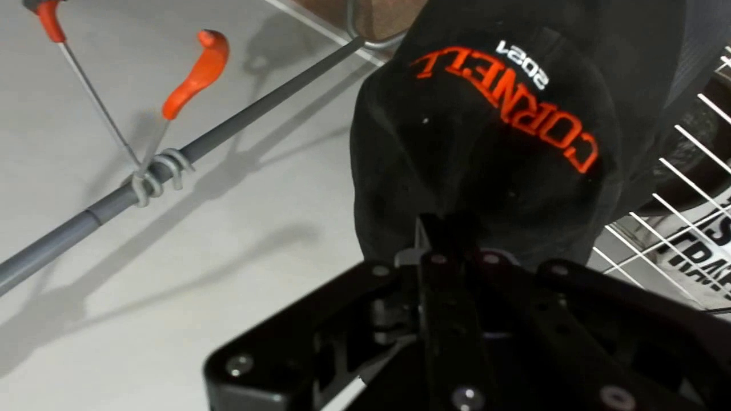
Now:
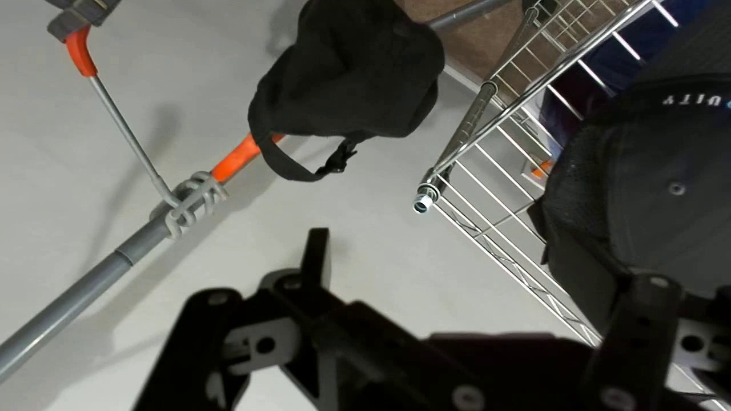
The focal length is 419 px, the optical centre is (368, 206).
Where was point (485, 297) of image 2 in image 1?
hidden
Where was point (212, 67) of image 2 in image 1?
hidden
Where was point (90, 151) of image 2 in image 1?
[73, 147]
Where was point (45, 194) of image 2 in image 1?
[29, 182]
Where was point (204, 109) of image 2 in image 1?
[183, 114]
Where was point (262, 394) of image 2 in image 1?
hidden
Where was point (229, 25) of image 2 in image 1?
hidden
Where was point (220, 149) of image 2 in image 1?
hidden
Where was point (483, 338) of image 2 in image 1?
on the gripper
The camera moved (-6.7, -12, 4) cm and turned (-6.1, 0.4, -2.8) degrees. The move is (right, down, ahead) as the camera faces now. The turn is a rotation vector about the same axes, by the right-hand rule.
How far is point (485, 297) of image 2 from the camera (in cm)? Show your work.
Same point in image 1: hidden, so can't triangulate
Estimated depth ~ 87.3 cm
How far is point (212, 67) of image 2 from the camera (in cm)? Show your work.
Same point in image 1: hidden, so can't triangulate
Estimated depth ~ 92.7 cm
